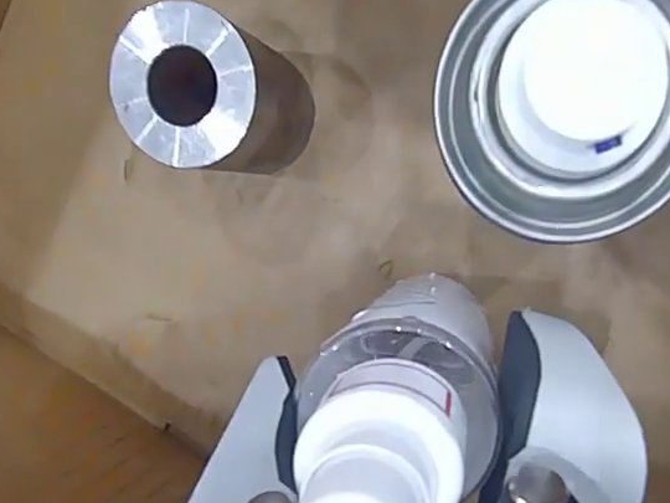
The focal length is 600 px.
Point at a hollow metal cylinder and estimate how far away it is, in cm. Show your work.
Pixel: (185, 83)
Edge pixels: (161, 163), (250, 34)
Span in the image = sqrt((250 - 161)**2 + (163 - 34)**2) = 157 px
Real span ~ 3.8 cm
Depth = focal length * real span / span in the image = 600 * 3.8 / 157 = 14.5 cm
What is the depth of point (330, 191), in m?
0.20
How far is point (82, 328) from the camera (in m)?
0.22
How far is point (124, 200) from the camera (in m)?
0.21
